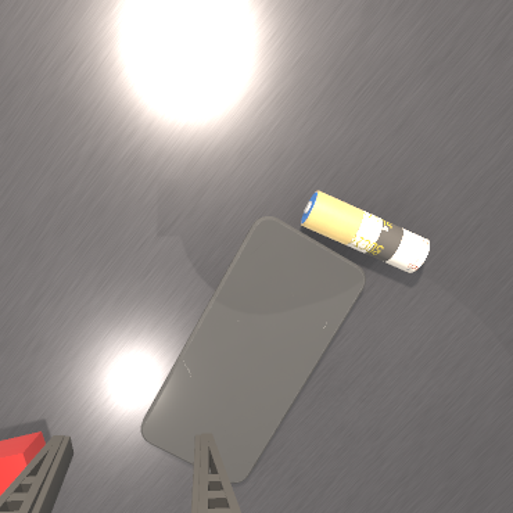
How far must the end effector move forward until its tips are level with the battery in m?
0.136 meters

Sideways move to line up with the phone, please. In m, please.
0.047 meters to the right

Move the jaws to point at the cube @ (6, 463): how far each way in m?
0.095 meters to the left; 0.097 meters down

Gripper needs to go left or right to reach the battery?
right

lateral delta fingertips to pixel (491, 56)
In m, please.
0.180 meters to the right

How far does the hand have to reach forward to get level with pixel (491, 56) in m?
0.186 meters

